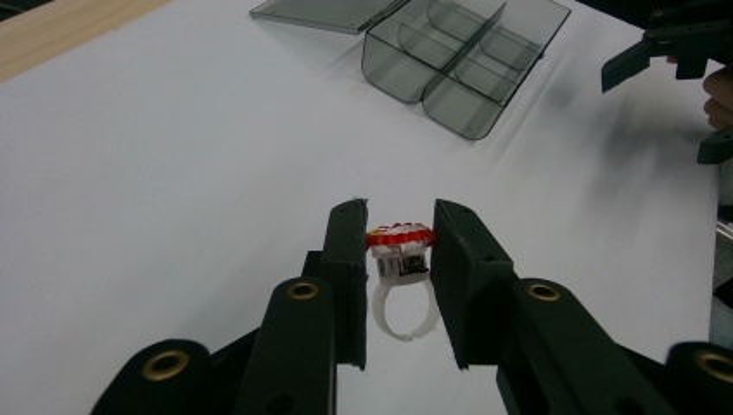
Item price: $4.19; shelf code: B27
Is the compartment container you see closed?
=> No, it is open.
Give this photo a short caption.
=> Robot gripper holding a toy-like ring
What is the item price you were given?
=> $4.19
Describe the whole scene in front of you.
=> A dark two-fingered gripper is holding a small ring with a pale band and a red-edged top above a white surface. Behind it sits an open, see-through grey container divided into compartments. At the right edge, part of another dark gripper and some fingers of a hand are visible.
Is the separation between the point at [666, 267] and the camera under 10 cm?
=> no
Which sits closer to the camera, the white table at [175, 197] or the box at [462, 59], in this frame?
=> the white table
